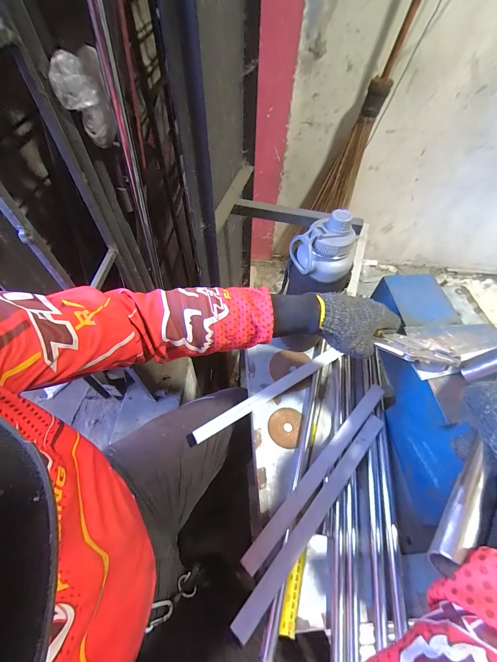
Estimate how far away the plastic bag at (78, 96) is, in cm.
32.6
